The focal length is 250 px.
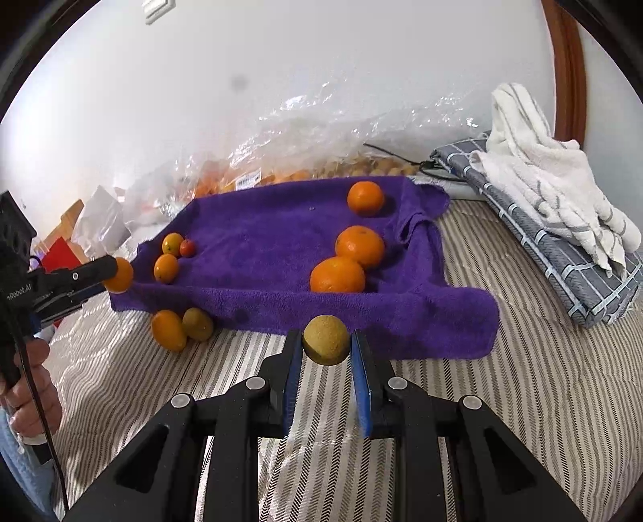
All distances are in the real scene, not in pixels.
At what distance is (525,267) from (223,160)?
0.51 meters

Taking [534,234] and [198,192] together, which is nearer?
[534,234]

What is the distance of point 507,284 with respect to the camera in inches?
6.81

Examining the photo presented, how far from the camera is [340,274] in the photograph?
0.17m

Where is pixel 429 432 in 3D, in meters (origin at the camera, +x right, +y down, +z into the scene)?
(0.029, 0.044, 0.055)

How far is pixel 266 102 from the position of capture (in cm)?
37.5

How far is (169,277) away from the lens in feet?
0.79

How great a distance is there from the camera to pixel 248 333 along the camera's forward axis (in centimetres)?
18.5

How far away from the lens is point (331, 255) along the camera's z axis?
0.23 meters

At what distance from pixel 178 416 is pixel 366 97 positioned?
45.0 centimetres

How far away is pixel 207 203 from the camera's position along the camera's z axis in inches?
13.89

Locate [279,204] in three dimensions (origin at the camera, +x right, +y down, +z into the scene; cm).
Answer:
(-6.6, -9.4, 32.8)

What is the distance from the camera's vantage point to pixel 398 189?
0.28 m

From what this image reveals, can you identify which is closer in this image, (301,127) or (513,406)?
(513,406)

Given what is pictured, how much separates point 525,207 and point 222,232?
14.25 inches

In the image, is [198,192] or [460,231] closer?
[460,231]

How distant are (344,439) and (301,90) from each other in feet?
1.59

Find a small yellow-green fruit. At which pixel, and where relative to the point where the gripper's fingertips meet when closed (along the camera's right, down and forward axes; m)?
(325, 339), offset (-0.002, -0.006, -0.018)
